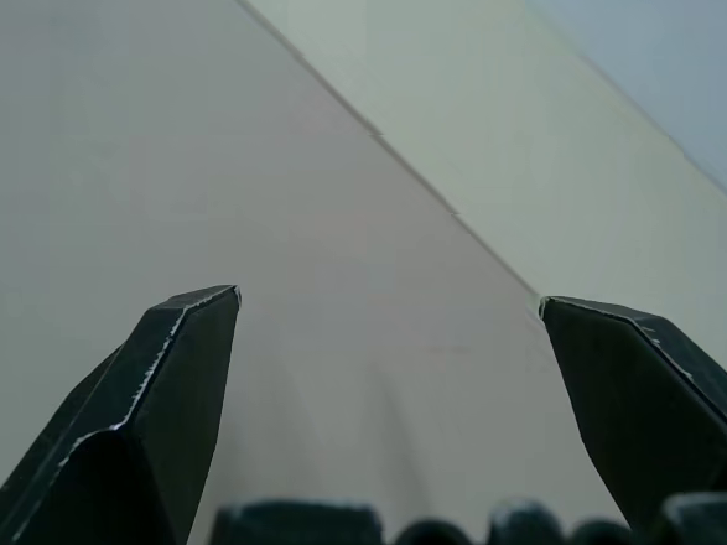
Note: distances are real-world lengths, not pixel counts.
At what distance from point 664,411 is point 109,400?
0.232 ft

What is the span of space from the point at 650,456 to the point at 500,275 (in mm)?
177

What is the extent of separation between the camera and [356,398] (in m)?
0.169

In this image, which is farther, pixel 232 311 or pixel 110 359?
pixel 232 311

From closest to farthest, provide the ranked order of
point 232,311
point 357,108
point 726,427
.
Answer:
point 726,427, point 232,311, point 357,108

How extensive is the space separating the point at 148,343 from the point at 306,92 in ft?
0.678

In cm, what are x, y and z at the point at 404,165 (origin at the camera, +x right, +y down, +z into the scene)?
(2.1, -5.5, 25.2)

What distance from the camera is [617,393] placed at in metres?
0.074

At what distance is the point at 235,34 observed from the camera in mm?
244

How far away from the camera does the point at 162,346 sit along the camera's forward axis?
6.6cm

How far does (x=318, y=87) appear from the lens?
0.253 meters

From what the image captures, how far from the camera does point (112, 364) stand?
6.4cm

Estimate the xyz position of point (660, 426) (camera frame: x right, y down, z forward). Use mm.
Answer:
(40, 21, 65)

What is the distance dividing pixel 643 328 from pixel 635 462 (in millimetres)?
20

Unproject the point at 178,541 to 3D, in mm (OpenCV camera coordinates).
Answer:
(-25, 37, 66)

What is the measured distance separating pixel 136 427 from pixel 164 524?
16 millimetres

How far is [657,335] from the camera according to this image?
2.74 inches

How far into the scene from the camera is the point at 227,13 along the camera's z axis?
24.8 cm

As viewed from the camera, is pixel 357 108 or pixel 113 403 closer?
pixel 113 403

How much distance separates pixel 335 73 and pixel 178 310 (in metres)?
0.220

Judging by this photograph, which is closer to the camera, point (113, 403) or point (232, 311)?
point (113, 403)

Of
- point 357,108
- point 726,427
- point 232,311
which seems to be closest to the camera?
point 726,427

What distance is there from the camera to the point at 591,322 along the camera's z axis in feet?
0.270
